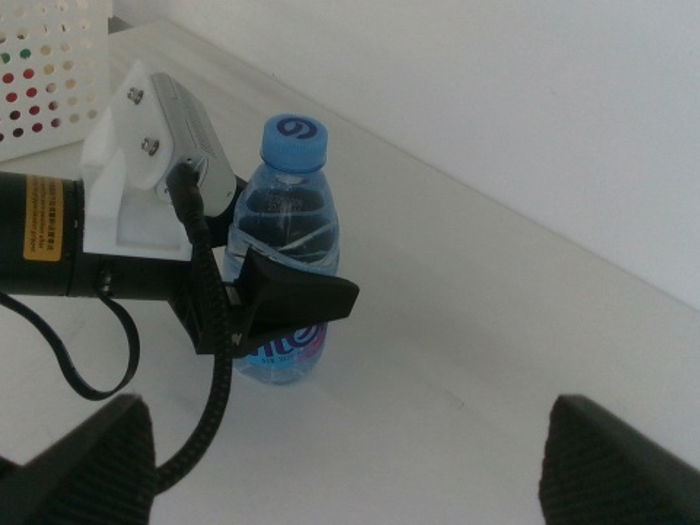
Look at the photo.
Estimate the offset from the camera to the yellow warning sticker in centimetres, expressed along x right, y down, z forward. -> [-11.9, -3.2, 28.9]
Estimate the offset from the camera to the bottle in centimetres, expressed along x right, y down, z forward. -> [-1.7, -1.7, 32.1]
